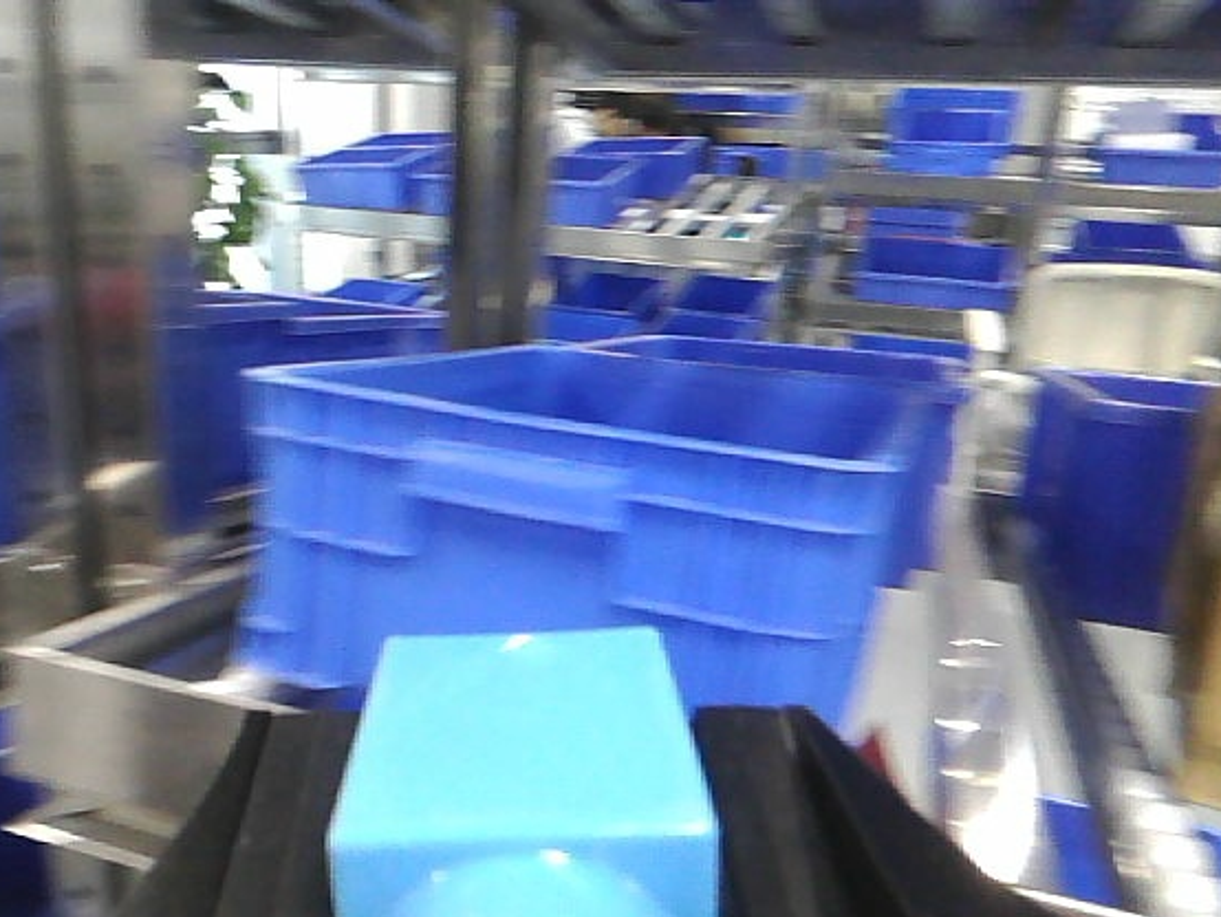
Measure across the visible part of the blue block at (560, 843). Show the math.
Real size ≈ 3.2 cm
Opposite edges: (329, 843), (717, 843)
Apparent size = 717 - 329 = 388 px
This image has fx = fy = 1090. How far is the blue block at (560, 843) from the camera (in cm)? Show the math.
Depth = focal length · real size / apparent size = 1090 · 3.2 / 388 = 9.0 cm
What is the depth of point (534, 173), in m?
1.072
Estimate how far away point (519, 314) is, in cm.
108.5
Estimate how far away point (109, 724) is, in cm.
57.0
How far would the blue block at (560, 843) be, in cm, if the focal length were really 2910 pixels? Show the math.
Depth = focal length · real size / apparent size = 2910 · 3.2 / 388 = 24.0 cm
